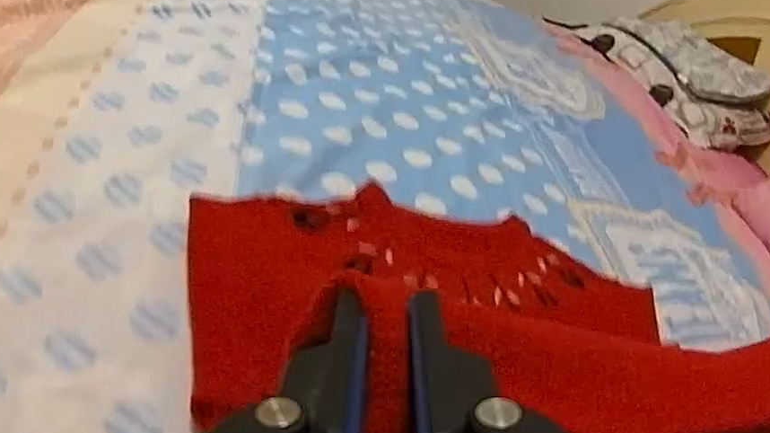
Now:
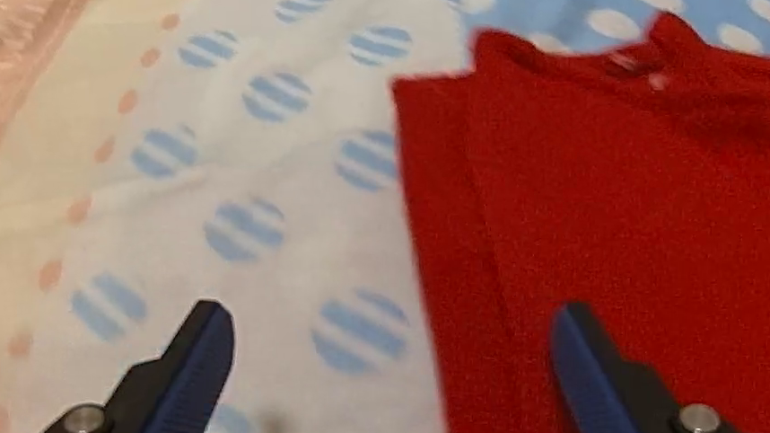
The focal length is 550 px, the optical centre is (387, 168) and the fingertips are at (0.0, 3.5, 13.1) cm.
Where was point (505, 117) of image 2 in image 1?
[246, 229]
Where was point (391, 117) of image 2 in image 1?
[186, 217]
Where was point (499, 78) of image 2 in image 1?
[253, 210]
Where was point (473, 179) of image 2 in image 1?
[222, 257]
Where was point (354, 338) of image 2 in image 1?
[150, 325]
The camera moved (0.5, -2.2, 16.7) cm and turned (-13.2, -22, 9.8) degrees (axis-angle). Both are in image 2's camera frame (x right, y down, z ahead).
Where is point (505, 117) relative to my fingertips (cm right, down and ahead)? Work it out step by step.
Match in image 1: (246, 229)
Lens distortion: too large to triangulate
Depth by eye ≈ 18.7 cm
Right of the camera = (x - centre x) · depth / focal length = (505 - 387) · 18.7 / 550 = 4.0 cm
Down from the camera = (y - centre y) · depth / focal length = (117 - 168) · 18.7 / 550 = -1.7 cm
From the fingertips = (right, down, depth) - fingertips = (4.0, -1.7, 18.7) - (0.0, 3.5, 13.1) = (4.0, -5.2, 5.6) cm
Between the fingers? no
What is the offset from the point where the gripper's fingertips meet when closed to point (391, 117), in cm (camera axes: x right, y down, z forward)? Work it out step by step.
Match in image 1: (186, 217)
Lens distortion: too large to triangulate
Depth by eye ≈ 22.6 cm
Right of the camera = (x - centre x) · depth / focal length = (391 - 387) · 22.6 / 550 = 0.2 cm
Down from the camera = (y - centre y) · depth / focal length = (117 - 168) · 22.6 / 550 = -2.1 cm
From the fingertips = (right, down, depth) - fingertips = (0.2, -2.1, 22.6) - (0.0, 3.5, 13.1) = (0.2, -5.6, 9.5) cm
Between the fingers? no
